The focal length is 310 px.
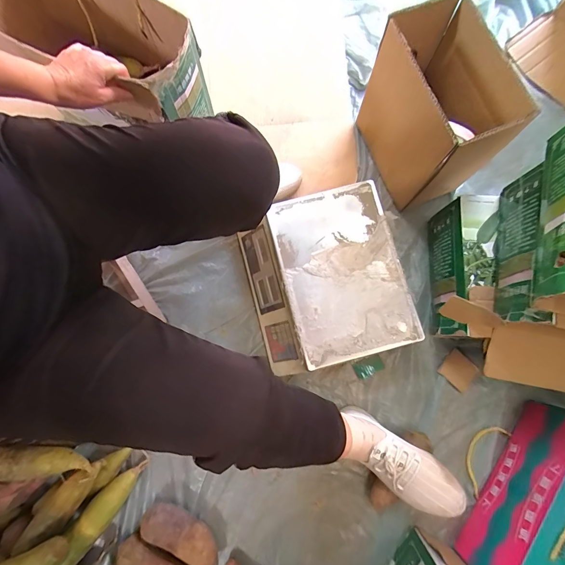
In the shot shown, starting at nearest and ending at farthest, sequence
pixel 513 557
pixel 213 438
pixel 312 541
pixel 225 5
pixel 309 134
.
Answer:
pixel 213 438 < pixel 513 557 < pixel 312 541 < pixel 309 134 < pixel 225 5

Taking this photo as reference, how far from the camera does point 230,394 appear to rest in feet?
1.11

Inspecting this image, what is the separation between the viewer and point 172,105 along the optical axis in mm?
558

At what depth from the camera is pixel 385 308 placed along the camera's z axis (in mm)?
593

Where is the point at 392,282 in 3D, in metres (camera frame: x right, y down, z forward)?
(0.212, 0.001, 0.602)

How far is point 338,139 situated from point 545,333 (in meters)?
0.57

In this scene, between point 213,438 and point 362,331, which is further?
point 362,331

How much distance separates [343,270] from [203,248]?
0.33 metres

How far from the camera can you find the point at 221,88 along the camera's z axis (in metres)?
1.06

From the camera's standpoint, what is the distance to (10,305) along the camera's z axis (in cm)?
30.7

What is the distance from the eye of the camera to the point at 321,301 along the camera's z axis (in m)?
0.59

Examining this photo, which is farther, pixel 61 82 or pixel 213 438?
pixel 61 82

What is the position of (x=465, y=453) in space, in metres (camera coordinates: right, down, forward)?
(0.378, 0.353, 0.648)

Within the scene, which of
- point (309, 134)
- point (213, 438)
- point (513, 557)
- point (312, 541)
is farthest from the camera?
point (309, 134)

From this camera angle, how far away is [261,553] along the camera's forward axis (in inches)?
24.51

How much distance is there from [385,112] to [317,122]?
0.16 m

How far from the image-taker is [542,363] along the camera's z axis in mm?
568

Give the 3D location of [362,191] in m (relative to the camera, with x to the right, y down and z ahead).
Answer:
(0.162, -0.185, 0.638)

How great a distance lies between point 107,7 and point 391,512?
3.642 feet

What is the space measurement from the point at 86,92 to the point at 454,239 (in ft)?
2.22

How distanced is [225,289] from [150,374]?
0.38 m

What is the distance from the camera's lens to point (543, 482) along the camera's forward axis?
0.54 metres

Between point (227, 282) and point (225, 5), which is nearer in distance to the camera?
point (227, 282)
